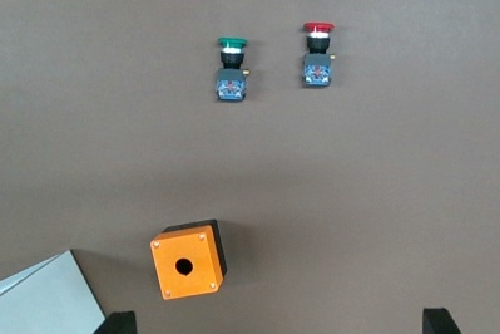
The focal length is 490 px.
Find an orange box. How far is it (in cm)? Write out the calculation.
Pixel: (188, 251)
Edges: (181, 225), (196, 294)
Size in pixels = sqrt((196 - 181)**2 + (294 - 225)**2) = 71 px
Real size ~ 8.9 cm
Depth = focal length * real size / size in pixels = 490 * 8.9 / 71 = 61.4 cm
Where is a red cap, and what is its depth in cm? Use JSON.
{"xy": [316, 26], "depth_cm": 60.4}
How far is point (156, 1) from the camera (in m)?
0.627
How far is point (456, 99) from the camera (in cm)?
63.3
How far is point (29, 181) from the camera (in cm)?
66.1
